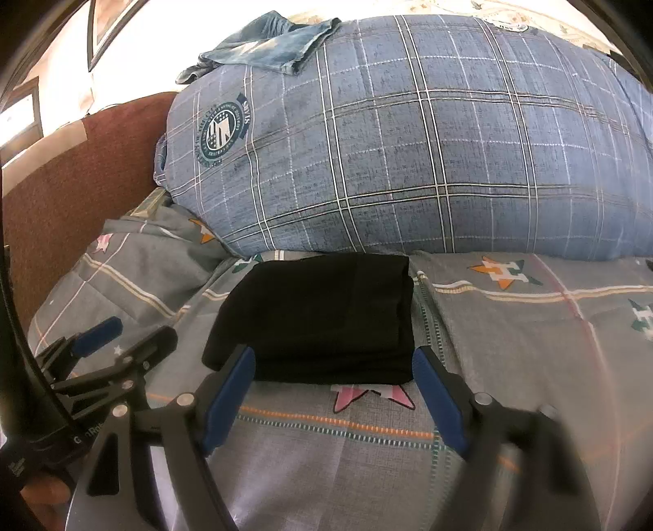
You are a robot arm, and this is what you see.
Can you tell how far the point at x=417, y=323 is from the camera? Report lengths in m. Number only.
0.251

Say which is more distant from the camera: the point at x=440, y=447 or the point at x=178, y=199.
point at x=178, y=199

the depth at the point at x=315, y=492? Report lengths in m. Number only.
0.138

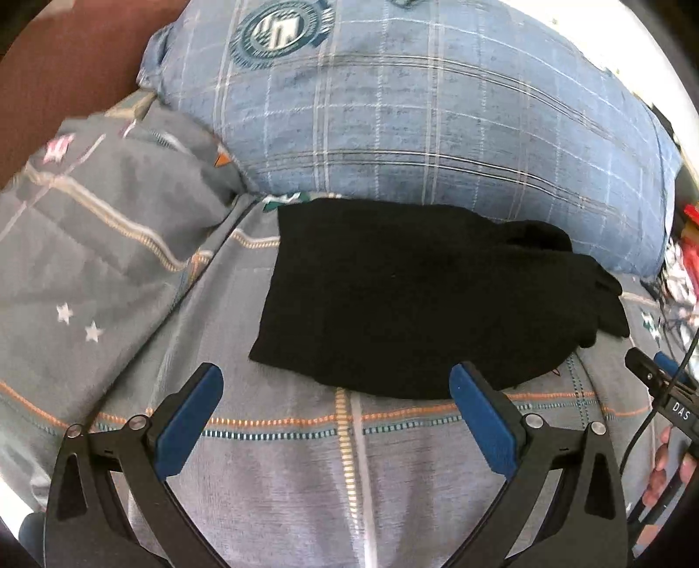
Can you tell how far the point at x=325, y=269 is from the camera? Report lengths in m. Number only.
0.249

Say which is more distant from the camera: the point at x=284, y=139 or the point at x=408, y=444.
point at x=284, y=139

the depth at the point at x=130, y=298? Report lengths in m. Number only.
0.180

